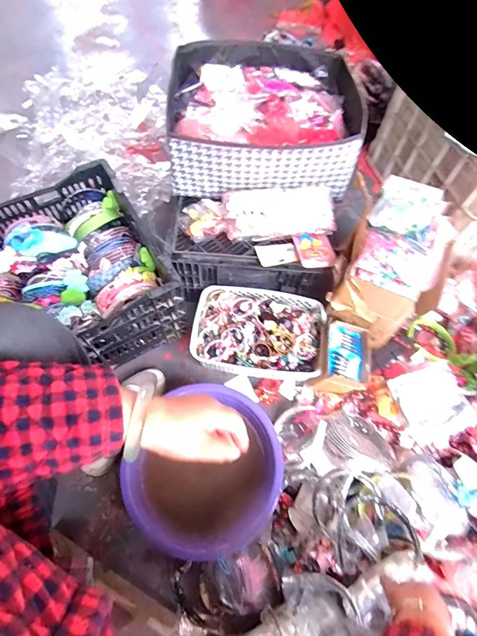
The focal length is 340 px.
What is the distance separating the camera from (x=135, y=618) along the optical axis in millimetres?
602

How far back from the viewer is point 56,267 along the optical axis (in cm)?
75.6

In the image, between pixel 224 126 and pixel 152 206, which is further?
pixel 152 206

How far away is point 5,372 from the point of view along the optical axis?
11.79 inches

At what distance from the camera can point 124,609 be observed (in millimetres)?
604

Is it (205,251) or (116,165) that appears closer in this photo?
(205,251)

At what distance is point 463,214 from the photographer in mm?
869

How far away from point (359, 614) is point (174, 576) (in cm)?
31.9

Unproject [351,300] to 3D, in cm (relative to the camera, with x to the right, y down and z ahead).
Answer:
(22.9, -3.6, 69.1)

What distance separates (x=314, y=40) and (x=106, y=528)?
194.2 centimetres

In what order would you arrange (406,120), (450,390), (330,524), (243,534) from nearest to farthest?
(243,534) < (330,524) < (450,390) < (406,120)

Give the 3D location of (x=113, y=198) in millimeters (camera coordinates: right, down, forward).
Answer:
(-303, -291, 836)

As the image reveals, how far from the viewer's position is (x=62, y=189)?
2.615ft

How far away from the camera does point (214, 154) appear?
2.226 feet

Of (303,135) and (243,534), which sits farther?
(303,135)

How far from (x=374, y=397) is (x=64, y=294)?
716 millimetres

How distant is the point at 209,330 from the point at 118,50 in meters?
1.329

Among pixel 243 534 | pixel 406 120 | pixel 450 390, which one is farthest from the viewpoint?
pixel 406 120

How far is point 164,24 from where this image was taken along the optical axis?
1.621 metres

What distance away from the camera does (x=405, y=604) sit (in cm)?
38.8

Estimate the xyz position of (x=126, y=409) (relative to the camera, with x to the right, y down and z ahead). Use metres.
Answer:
(-0.103, 0.084, 0.314)

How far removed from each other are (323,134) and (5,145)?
960mm

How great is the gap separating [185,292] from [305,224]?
33.3 centimetres
